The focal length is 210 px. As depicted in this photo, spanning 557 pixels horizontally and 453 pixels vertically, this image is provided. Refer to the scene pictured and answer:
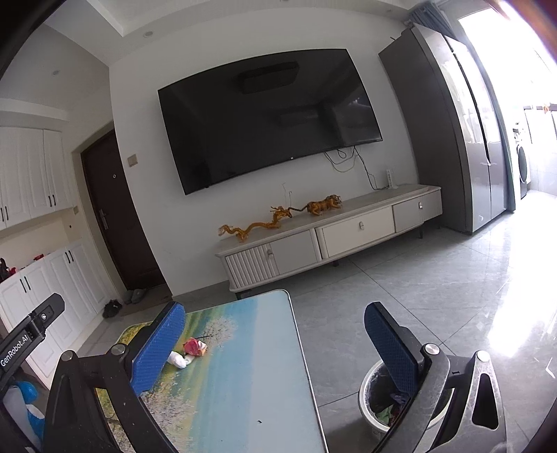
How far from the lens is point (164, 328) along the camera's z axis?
0.084 meters

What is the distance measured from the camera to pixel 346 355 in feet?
2.551

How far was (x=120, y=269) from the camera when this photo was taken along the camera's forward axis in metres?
2.171

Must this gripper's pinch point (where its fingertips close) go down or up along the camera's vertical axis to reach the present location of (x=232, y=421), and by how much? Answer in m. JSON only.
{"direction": "down", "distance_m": 0.230}

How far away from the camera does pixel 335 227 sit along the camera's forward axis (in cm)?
133.5

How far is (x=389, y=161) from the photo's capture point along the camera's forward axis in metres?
1.551

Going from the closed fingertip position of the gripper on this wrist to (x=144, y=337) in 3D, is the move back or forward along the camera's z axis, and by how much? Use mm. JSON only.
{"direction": "back", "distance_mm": 56}

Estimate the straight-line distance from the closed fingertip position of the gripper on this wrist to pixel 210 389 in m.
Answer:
0.306

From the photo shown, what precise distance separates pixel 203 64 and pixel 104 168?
1.674 meters

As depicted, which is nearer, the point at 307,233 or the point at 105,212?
the point at 307,233

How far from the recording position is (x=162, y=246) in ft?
5.053

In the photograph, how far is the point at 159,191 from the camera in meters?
1.418

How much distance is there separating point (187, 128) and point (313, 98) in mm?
928

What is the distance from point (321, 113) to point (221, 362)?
1584mm

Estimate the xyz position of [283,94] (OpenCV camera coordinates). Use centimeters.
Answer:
(5.8, -105.5, 126.2)

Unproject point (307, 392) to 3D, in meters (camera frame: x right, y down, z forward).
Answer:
(0.049, 0.221, 0.260)

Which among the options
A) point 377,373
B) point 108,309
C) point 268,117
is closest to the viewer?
point 377,373

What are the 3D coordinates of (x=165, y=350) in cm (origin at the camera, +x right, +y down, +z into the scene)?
(-5.0, 5.0, 8.1)

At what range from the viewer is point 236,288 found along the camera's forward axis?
1.367 meters

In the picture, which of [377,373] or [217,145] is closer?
[377,373]

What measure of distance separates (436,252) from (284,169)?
1261 millimetres

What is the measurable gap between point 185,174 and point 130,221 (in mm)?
1266

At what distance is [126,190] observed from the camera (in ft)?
6.345

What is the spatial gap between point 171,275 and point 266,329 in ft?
4.764

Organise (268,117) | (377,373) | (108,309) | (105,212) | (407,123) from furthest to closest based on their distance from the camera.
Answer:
(105,212)
(108,309)
(407,123)
(268,117)
(377,373)

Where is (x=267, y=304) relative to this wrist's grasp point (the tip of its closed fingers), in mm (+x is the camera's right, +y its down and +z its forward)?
(-21, 117, 395)

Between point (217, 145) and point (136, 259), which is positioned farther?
point (136, 259)
